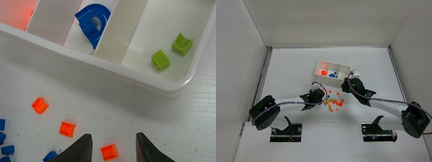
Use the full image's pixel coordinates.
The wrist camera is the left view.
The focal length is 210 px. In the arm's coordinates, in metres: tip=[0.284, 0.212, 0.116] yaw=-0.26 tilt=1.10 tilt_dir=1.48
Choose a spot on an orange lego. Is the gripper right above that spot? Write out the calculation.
Orange lego: pixel (110, 151)
Where the gripper would land: (143, 143)
Error right in the picture ≈ -0.036 m
Error up in the picture ≈ -0.010 m
Picture right, in the arm's axes = (cos(yaw), sin(yaw)) = (cos(-0.26), sin(-0.26)) = (0.966, -0.257)
Picture up, in the arm's axes = (-sin(yaw), cos(yaw)) = (0.257, 0.966)
Move = error right × picture right + error up × picture up = -0.036 × (0.966, -0.257) + (-0.010) × (0.257, 0.966) = (-0.037, 0.000) m
New position = tip + move = (0.284, 0.212) + (-0.037, 0.000) = (0.247, 0.212) m
Distance to move = √((-0.037)² + 0.000²) = 0.037 m
Lined up (within 0.02 m)? 0.037 ≥ 0.02, so no
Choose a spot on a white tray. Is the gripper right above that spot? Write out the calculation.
White tray: pixel (163, 87)
Where the gripper would land: (143, 143)
Error right in the picture ≈ 0.036 m
Error up in the picture ≈ 0.032 m
Picture right, in the arm's axes = (cos(yaw), sin(yaw)) = (cos(-0.26), sin(-0.26)) = (0.966, -0.257)
Picture up, in the arm's axes = (-sin(yaw), cos(yaw)) = (0.257, 0.966)
Move = error right × picture right + error up × picture up = 0.036 × (0.966, -0.257) + 0.032 × (0.257, 0.966) = (0.043, 0.022) m
New position = tip + move = (0.284, 0.212) + (0.043, 0.022) = (0.327, 0.234) m
Distance to move = √(0.043² + 0.022²) = 0.048 m
Lined up (within 0.02 m)? 0.048 ≥ 0.02, so no
